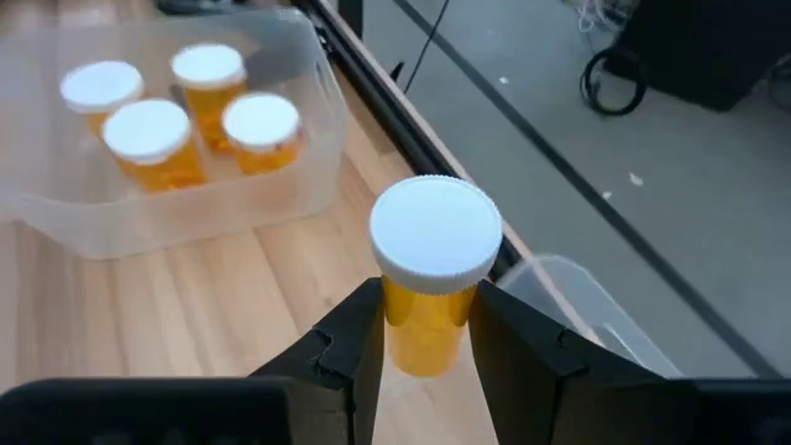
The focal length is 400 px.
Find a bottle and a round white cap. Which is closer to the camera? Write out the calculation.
Bottle: at (435, 216), depth ≈ 7.1 cm
Round white cap: at (146, 130), depth ≈ 23.0 cm
Depths: 7.1 < 23.0
Closer to the camera: bottle
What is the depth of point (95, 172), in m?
0.300
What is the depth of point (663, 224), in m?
1.432
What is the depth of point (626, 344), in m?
0.176
